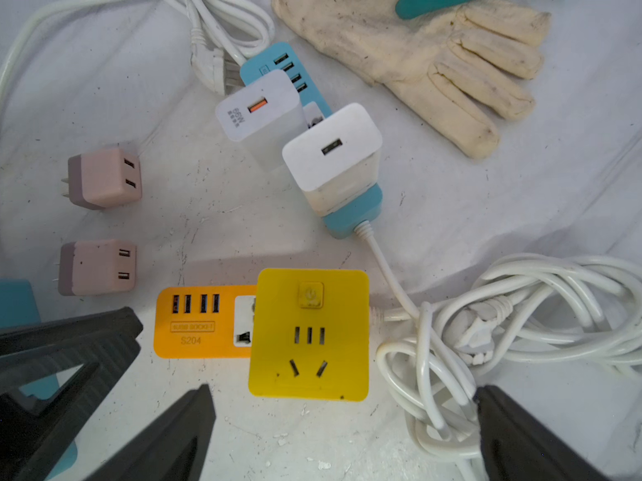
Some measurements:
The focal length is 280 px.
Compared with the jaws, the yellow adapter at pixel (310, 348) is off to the left.
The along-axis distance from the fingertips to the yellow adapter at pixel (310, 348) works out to 40 mm.
